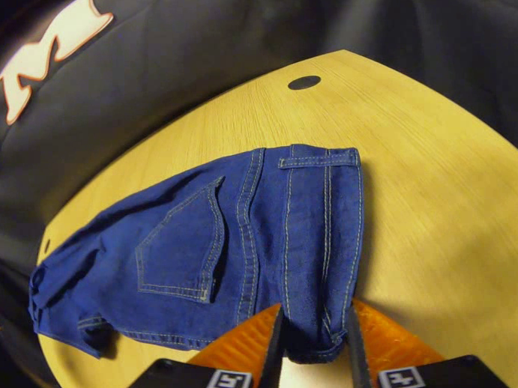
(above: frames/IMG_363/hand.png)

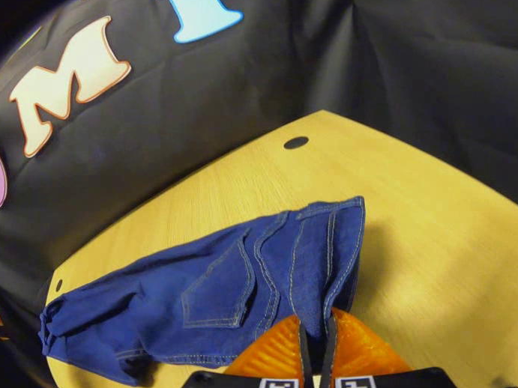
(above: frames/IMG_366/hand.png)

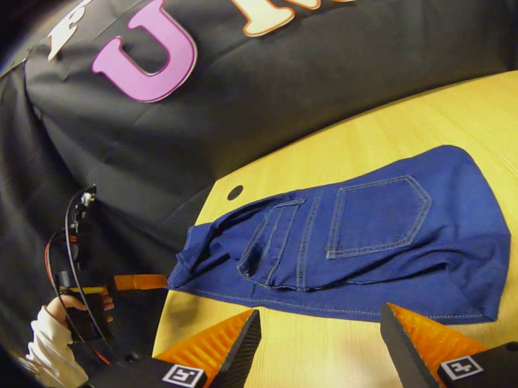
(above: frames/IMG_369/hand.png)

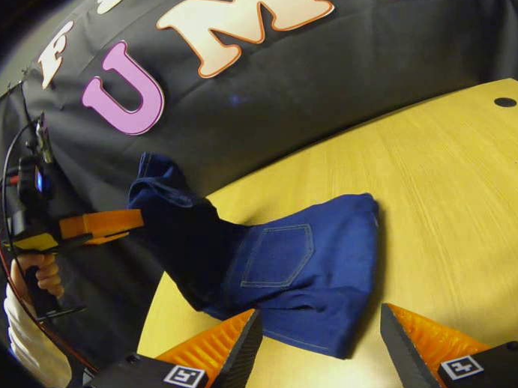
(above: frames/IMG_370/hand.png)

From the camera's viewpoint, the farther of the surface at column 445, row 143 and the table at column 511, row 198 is the surface at column 445, row 143.
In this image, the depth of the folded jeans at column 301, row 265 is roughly 30cm.
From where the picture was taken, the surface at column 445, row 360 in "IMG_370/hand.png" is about 5cm away.
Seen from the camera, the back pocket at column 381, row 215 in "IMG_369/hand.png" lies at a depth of 26cm.
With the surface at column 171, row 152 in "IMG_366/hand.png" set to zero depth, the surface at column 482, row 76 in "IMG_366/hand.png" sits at -30cm.
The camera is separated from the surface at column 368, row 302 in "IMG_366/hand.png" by 16cm.
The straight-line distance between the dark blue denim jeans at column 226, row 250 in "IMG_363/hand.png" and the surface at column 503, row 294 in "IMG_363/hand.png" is 20cm.
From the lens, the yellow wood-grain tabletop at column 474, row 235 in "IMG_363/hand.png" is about 11cm away.
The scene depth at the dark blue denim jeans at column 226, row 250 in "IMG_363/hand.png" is 18cm.
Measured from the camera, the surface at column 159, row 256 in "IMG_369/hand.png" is 91cm away.
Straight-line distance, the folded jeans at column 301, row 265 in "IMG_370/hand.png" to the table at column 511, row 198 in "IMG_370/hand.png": 31cm.
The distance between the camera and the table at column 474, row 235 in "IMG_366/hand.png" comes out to 15cm.
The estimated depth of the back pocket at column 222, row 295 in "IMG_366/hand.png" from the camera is 20cm.
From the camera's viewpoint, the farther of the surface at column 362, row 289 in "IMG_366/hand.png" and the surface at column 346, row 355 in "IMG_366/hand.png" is the surface at column 362, row 289 in "IMG_366/hand.png".
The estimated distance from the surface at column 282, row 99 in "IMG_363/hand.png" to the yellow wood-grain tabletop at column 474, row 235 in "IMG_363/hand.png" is 33cm.
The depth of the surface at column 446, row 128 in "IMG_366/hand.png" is 37cm.
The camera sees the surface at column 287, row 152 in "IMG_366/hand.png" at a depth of 43cm.
